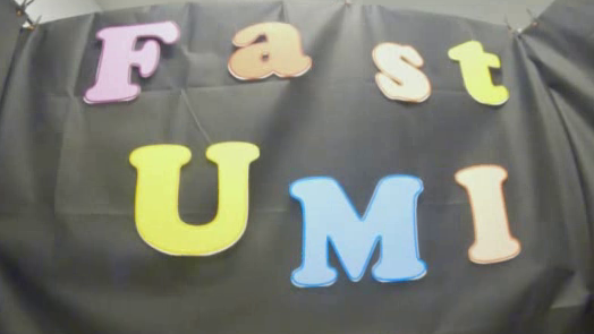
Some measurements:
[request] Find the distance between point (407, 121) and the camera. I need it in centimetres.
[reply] 109.7 centimetres
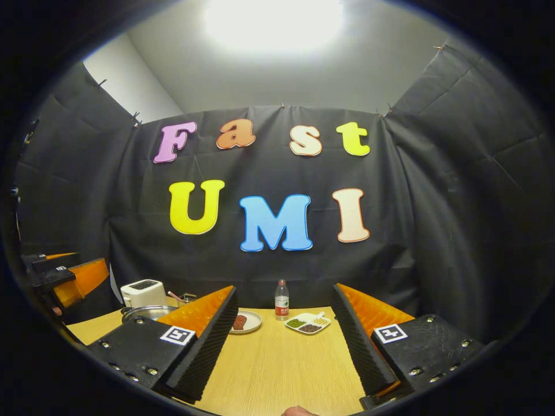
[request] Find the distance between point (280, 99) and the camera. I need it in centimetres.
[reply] 209.8 centimetres
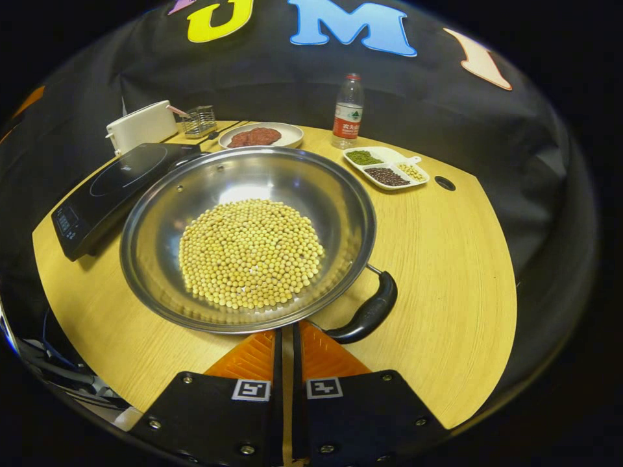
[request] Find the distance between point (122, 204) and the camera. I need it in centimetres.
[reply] 21.5 centimetres
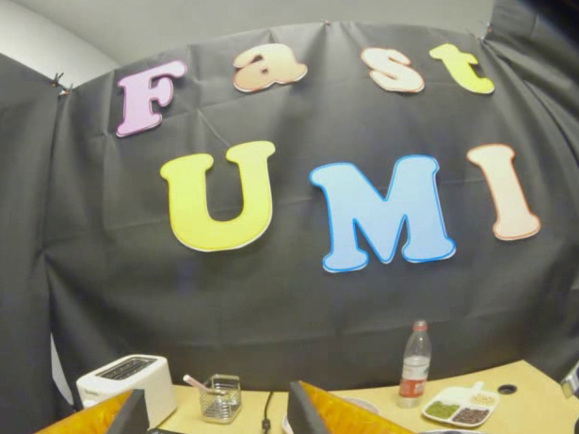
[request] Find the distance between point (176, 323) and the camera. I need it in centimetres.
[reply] 77.8 centimetres
